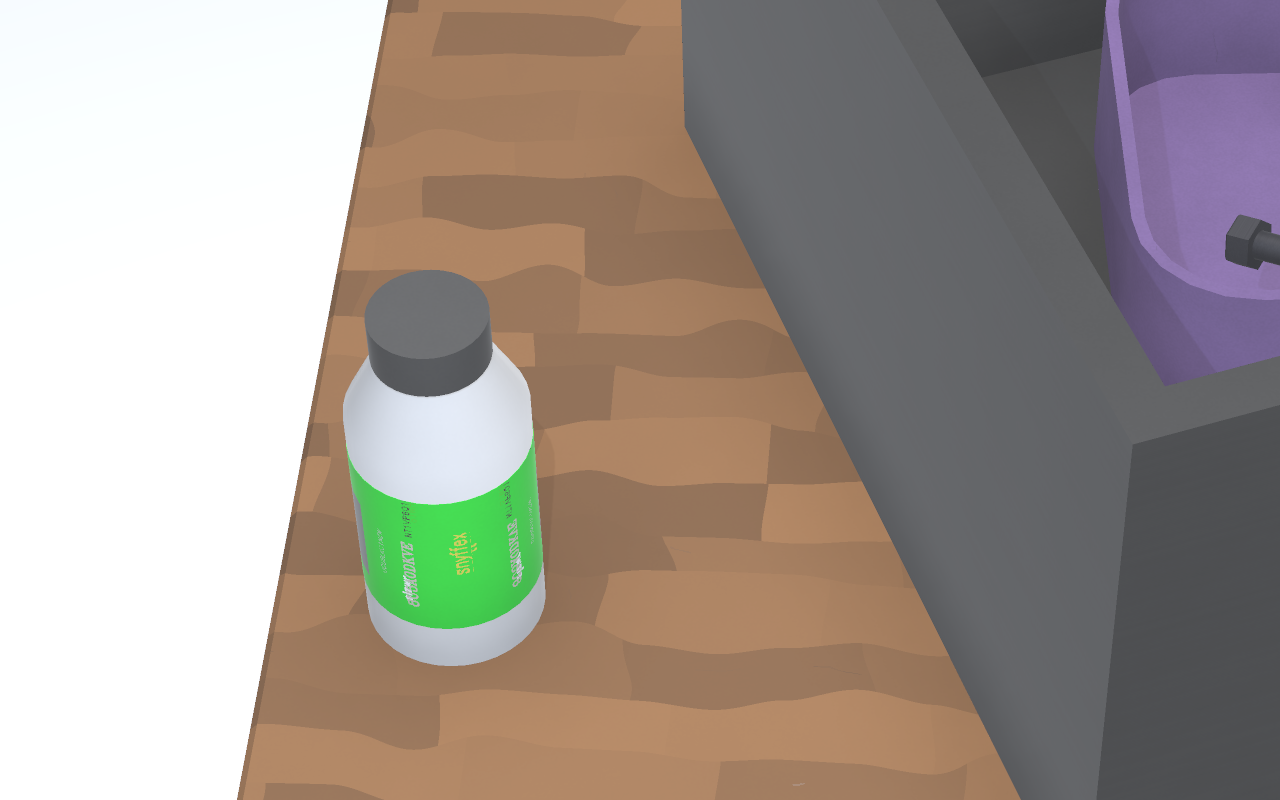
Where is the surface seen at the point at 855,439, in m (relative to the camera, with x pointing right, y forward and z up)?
(0.057, 0.952, -0.010)

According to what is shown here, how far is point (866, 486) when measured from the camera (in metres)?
0.953

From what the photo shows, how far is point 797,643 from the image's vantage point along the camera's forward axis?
91.9 cm

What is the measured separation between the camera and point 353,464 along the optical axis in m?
0.881

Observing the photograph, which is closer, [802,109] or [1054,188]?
[802,109]

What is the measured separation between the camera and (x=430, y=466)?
864mm

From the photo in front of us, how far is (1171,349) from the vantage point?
948 millimetres

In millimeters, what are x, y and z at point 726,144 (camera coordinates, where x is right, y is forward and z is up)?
(24, 1010, 72)

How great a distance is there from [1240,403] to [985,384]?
9.5 cm

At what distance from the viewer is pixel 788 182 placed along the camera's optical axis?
0.953m

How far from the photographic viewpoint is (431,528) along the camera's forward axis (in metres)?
0.878

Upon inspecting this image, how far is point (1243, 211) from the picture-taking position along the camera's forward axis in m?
1.014

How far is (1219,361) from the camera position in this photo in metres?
0.941

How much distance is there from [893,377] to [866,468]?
0.055 metres

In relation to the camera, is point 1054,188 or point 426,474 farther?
point 1054,188

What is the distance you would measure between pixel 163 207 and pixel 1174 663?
1.199 m

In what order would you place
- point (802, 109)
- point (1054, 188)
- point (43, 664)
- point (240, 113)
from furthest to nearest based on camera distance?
1. point (240, 113)
2. point (43, 664)
3. point (1054, 188)
4. point (802, 109)

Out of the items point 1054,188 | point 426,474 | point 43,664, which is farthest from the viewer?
point 43,664

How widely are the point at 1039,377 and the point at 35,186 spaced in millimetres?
1229

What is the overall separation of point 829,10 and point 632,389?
151mm

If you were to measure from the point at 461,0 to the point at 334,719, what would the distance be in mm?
279

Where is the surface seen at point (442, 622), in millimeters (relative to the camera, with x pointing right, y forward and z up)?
(-50, 905, -56)
